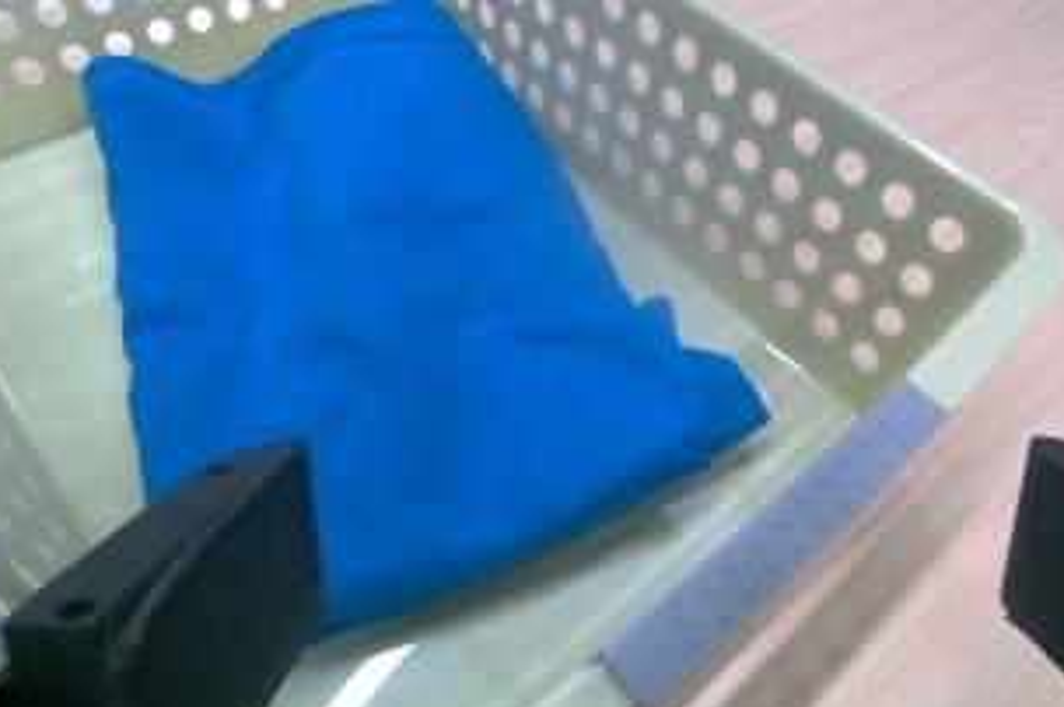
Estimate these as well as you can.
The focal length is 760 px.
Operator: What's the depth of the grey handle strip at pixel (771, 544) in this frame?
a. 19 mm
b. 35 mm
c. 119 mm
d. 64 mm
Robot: c
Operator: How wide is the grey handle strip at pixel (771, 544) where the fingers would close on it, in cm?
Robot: 1.0 cm.
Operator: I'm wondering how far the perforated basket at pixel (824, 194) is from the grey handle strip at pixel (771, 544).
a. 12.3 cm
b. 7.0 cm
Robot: a
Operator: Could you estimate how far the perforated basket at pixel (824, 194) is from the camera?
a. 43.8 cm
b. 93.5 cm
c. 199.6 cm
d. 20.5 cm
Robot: d
